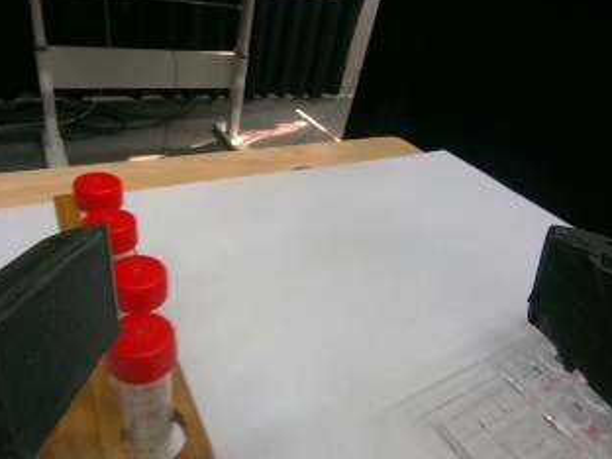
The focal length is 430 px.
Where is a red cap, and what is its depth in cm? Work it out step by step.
Position in the image: (140, 269)
Edges: (138, 255), (144, 310)
Span in the image = √((144 − 138)² + (310 − 255)²) = 55 px
Physical span ≈ 2.0 cm
Depth = focal length × physical span ÷ span in the image = 430 × 2.0 ÷ 55 = 15.6 cm
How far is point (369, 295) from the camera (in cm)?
36.1
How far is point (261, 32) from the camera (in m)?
2.22
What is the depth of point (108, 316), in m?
0.09
